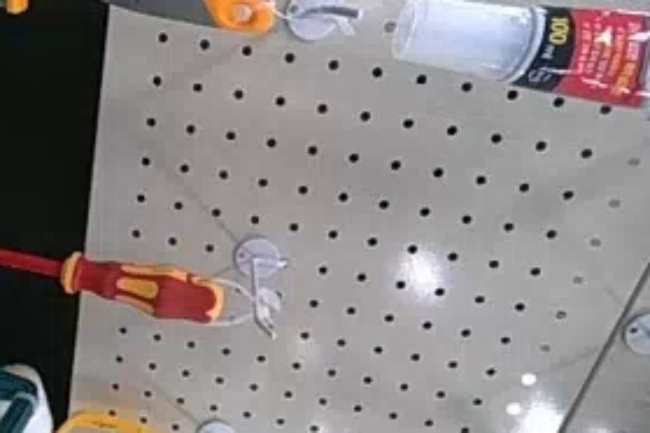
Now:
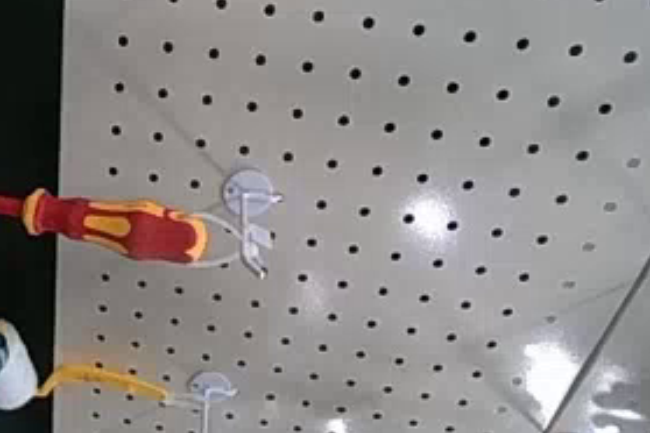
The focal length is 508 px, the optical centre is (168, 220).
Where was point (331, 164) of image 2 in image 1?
[332, 234]
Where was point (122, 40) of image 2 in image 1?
[150, 121]
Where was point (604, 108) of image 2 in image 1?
[567, 194]
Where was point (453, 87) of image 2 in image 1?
[438, 172]
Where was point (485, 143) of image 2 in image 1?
[467, 220]
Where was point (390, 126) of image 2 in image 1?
[384, 204]
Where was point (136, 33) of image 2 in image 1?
[163, 116]
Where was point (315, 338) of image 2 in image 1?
[316, 392]
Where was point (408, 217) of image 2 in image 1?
[400, 283]
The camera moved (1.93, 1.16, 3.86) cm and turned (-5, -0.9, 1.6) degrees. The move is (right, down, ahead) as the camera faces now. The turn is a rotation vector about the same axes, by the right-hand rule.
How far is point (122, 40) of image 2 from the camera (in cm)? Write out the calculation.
In image 1: (150, 121)
Lens distortion: small
Without the rotation = (150, 121) rotated by (5, 0.9, -1.6) degrees = (154, 75)
Shift in y = 75 - 40 = 35 px
Pixels from centre = 75 - 220 = -145 px
Depth = (focal length × move down - pixels from centre × move ahead) / shift = (508 × 1.16 - (-145) × 3.86) / 35 = (589.28 - (-559.7)) / 35 = 1148.98 / 35 = 32.8 cm
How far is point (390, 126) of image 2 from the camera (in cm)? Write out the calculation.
In image 1: (384, 204)
Lens distortion: small
Without the rotation = (384, 204) rotated by (5, 0.9, -1.6) degrees = (394, 153)
Shift in y = 153 - 126 = 27 px
Pixels from centre = 153 - 220 = -67 px
Depth = (focal length × move down - pixels from centre × move ahead) / shift = (508 × 1.16 - (-67) × 3.86) / 27 = (589.28 - (-258.62)) / 27 = 847.9 / 27 = 31.4 cm
